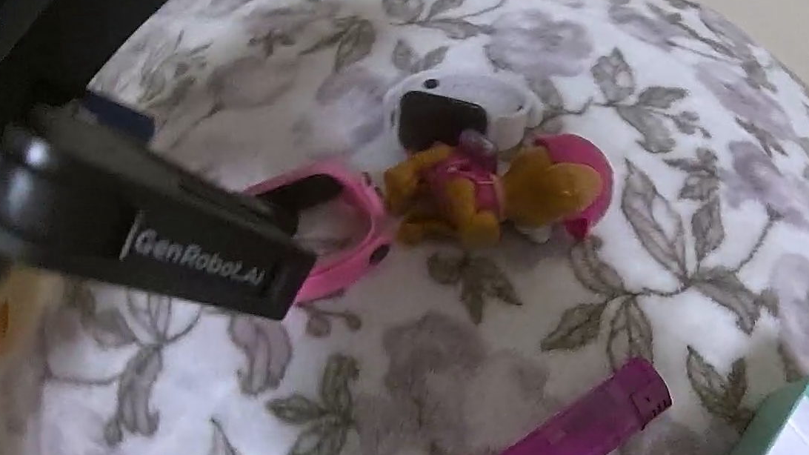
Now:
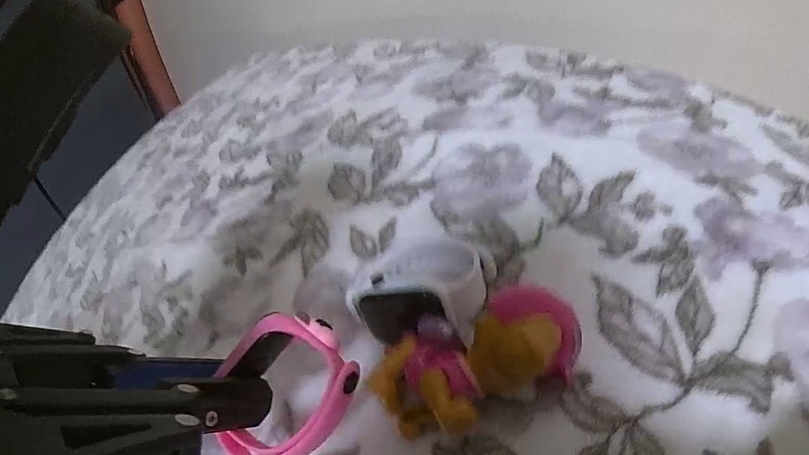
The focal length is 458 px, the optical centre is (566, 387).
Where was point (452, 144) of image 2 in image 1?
[520, 4]
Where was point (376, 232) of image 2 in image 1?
[423, 53]
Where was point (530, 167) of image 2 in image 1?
[591, 50]
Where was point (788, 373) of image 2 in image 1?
[774, 310]
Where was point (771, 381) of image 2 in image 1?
[759, 310]
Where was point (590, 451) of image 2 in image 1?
[586, 309]
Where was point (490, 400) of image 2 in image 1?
[506, 227]
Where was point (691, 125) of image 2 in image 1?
[745, 77]
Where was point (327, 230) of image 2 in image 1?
[372, 37]
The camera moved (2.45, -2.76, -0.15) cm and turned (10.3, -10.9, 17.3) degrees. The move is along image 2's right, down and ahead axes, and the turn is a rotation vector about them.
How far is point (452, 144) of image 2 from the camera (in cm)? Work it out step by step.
In image 1: (520, 4)
Lens distortion: too large to triangulate
Depth ≈ 25.5 cm
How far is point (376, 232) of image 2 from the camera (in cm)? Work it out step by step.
In image 1: (423, 53)
Lens distortion: too large to triangulate
Depth ≈ 21.9 cm
